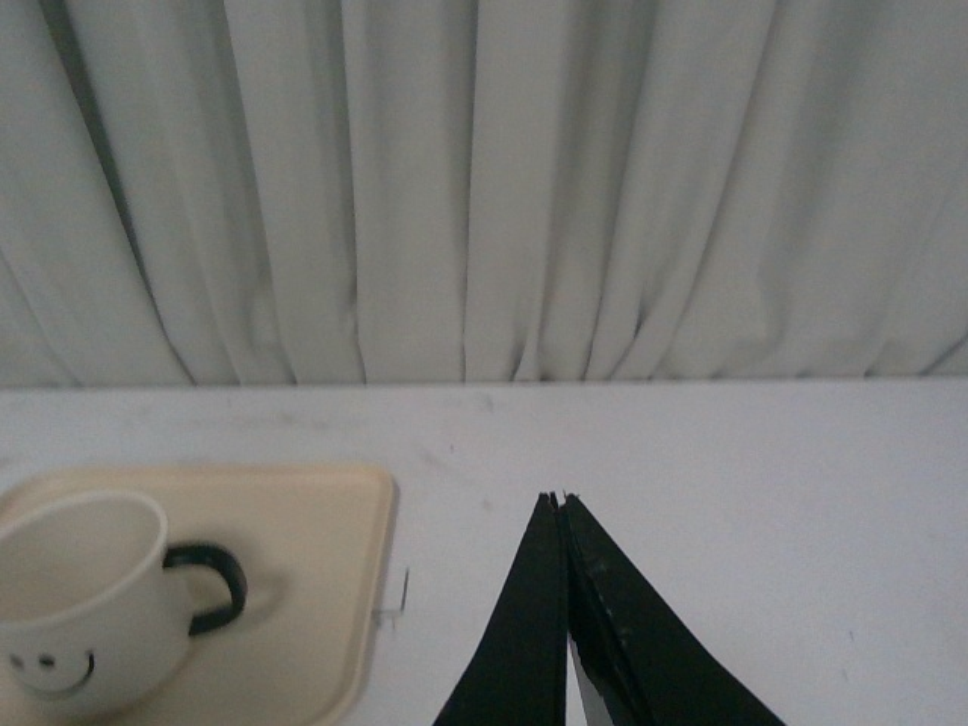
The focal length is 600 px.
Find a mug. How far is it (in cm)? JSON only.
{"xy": [99, 623], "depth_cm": 29.6}
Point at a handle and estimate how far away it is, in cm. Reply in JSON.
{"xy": [209, 555], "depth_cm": 33.3}
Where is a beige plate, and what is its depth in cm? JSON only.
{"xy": [304, 528], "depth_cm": 45.5}
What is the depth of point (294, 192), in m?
0.489
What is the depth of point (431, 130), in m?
0.474
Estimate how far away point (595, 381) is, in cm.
63.3
